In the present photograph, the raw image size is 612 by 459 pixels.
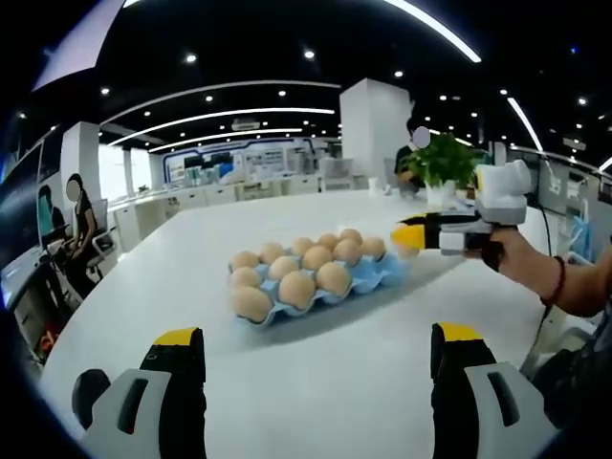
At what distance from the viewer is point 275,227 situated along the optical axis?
58.6cm

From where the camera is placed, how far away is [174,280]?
11.96 inches

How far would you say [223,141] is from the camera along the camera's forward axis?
5466 mm

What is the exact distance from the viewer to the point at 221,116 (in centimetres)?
491.2

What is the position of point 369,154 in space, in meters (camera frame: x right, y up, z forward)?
(1.003, 1.415, 3.334)

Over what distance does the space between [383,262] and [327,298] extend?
119 millimetres

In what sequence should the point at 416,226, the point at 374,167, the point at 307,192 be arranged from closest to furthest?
the point at 416,226 < the point at 307,192 < the point at 374,167

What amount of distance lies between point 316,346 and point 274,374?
5.3 cm

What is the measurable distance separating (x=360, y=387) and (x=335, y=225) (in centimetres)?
47.9

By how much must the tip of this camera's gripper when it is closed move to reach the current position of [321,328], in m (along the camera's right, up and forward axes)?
(0.012, -0.056, 0.086)

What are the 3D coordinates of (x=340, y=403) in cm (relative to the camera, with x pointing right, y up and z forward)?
(2.2, -13.7, 12.1)

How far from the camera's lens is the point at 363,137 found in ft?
11.097

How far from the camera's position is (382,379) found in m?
0.139

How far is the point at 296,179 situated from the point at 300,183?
0.261 feet

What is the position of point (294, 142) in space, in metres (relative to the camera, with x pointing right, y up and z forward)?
(-0.598, 2.850, 5.842)

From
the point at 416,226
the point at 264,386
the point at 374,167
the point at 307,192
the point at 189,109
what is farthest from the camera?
the point at 189,109

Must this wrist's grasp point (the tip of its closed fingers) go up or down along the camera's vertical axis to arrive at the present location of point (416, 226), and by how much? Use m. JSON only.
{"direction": "up", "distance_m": 0.060}

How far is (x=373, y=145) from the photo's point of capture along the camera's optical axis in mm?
3253

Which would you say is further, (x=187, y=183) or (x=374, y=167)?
(x=187, y=183)

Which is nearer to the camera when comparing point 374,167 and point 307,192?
point 307,192

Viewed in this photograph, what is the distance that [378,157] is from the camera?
3.336 meters

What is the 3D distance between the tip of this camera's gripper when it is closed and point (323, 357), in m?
0.085

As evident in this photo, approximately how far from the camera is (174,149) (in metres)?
5.098

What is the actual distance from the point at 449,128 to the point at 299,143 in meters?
4.679

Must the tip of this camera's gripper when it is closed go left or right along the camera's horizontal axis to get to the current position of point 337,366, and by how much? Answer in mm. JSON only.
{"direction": "right", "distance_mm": 25}

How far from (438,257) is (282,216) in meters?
0.520
